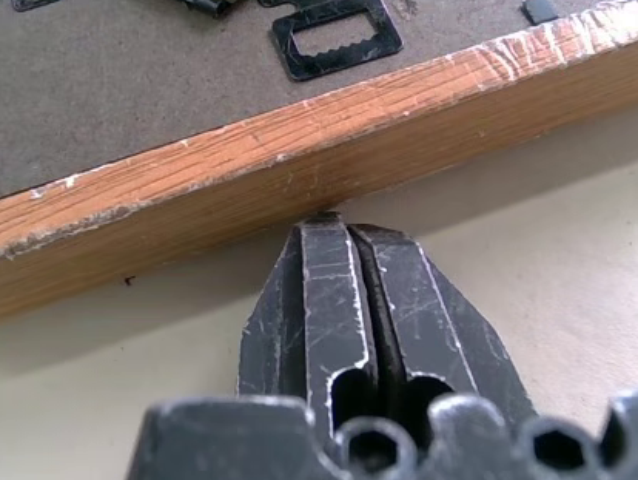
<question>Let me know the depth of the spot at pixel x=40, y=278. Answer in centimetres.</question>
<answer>Around 9.6 centimetres.</answer>
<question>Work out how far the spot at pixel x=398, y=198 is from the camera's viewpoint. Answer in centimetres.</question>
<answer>Roughly 11.8 centimetres.</answer>
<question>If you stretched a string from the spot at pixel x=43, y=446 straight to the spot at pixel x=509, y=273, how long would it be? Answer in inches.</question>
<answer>Approximately 3.4 inches.</answer>
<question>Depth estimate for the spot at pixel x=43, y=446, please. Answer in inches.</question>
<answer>That's 4.1 inches.</answer>
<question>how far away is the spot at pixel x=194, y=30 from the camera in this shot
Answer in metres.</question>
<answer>Approximately 0.109 metres.</answer>
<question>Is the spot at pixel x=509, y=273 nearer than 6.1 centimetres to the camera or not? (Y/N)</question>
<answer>N</answer>
